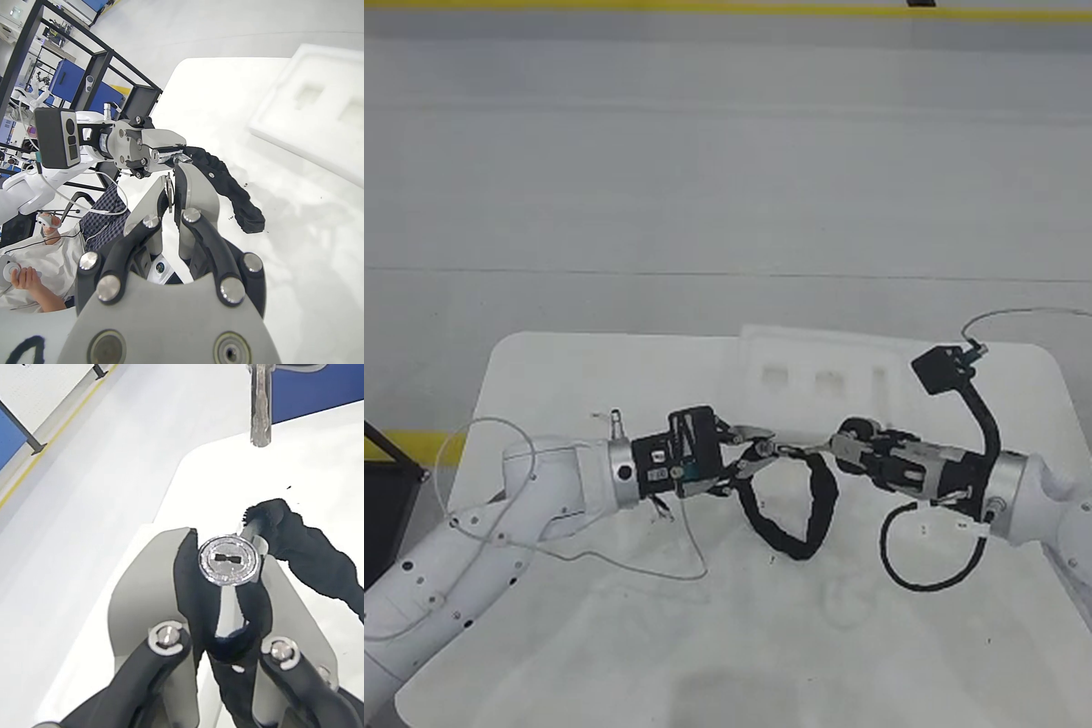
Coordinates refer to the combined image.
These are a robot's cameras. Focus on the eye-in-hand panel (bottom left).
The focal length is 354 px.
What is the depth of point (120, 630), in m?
0.090
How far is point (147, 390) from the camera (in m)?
3.015
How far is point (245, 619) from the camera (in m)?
0.103
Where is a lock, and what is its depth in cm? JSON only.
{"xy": [227, 558], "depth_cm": 10.6}
